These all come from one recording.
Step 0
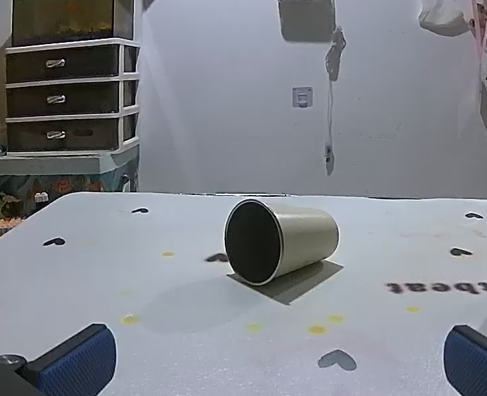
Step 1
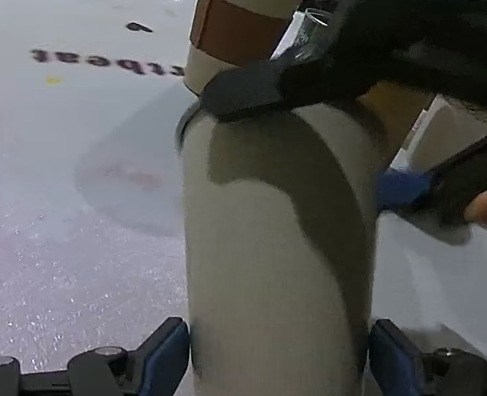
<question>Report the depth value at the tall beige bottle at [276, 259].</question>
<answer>~0.13 metres.</answer>
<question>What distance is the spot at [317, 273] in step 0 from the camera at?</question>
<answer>~0.50 metres.</answer>
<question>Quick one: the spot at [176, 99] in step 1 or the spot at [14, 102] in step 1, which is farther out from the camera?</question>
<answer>The spot at [176, 99] in step 1.</answer>
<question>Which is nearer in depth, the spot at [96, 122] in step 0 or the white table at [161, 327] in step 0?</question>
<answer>The white table at [161, 327] in step 0.</answer>
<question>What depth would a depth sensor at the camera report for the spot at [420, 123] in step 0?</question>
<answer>~1.31 metres.</answer>
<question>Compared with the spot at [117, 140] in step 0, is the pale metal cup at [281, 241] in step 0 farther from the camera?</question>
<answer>No.</answer>
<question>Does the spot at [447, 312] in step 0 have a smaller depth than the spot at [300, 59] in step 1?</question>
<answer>No.</answer>
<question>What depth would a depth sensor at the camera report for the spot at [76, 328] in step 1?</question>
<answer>~0.18 metres.</answer>
